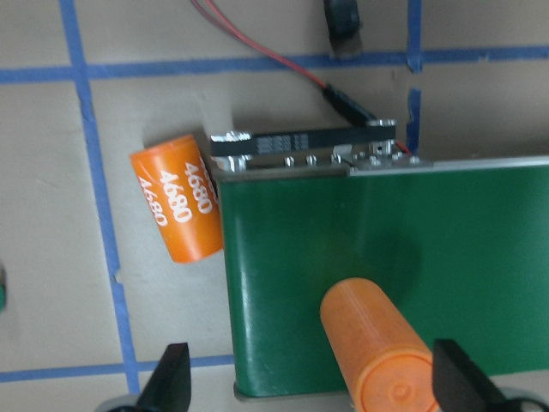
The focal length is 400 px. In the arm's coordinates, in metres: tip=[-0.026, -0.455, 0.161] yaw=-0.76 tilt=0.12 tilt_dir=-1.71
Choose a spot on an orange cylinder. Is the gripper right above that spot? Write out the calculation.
Orange cylinder: pixel (383, 360)
Going straight down, the gripper lands at: (286, 267)
Offset right in the picture ≈ 0.041 m
Offset up in the picture ≈ -0.024 m
Picture right, in the arm's axes = (cos(yaw), sin(yaw)) = (cos(-0.76), sin(-0.76)) = (0.725, -0.689)
Picture up, in the arm's axes = (-sin(yaw), cos(yaw)) = (0.689, 0.725)
Move = offset right × picture right + offset up × picture up = 0.041 × (0.725, -0.689) + (-0.024) × (0.689, 0.725) = (0.013, -0.046) m
Goal = tip + move = (-0.026, -0.455) + (0.013, -0.046) = (-0.013, -0.501) m
Length of the move = √(0.013² + (-0.046)²) = 0.048 m
Lined up (within 0.02 m)? 0.048 ≥ 0.02, so no
